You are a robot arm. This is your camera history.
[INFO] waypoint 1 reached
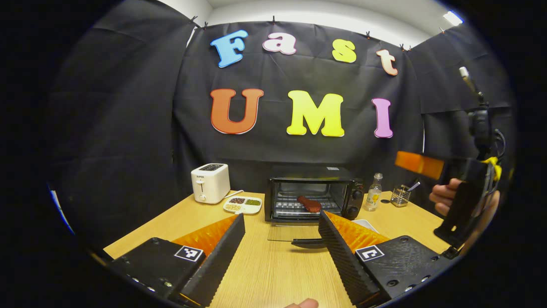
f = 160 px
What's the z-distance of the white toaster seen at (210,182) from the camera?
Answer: 59.4 centimeters
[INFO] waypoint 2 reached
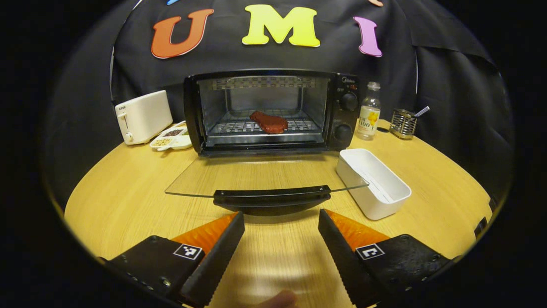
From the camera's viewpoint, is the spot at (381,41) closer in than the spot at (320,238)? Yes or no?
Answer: No
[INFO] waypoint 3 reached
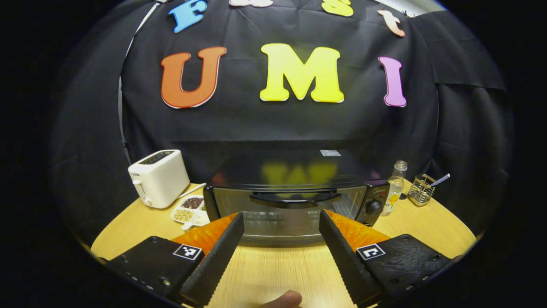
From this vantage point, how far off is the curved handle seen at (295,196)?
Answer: 21.9 centimeters
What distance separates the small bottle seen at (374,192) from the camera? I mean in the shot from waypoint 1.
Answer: 53.3 centimeters
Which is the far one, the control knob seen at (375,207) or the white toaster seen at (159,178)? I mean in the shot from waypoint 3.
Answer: The white toaster
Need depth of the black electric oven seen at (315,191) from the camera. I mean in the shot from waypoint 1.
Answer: 69.8 centimeters
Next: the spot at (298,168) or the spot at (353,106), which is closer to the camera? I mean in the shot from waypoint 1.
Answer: The spot at (298,168)
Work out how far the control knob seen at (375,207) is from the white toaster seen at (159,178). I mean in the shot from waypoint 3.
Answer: 53.3 centimeters
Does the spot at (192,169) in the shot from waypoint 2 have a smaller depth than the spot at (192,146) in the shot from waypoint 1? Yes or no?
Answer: Yes
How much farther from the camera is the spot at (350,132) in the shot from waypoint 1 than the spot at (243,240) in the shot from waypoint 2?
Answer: 66.8 centimeters
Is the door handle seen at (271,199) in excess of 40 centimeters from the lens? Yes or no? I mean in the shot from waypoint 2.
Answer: No
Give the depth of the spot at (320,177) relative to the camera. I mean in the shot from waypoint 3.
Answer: 26.5 centimeters
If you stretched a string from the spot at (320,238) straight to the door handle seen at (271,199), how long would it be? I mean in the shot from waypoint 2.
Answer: 8.4 centimeters
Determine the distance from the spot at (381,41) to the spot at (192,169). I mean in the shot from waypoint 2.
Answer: 100.2 centimeters
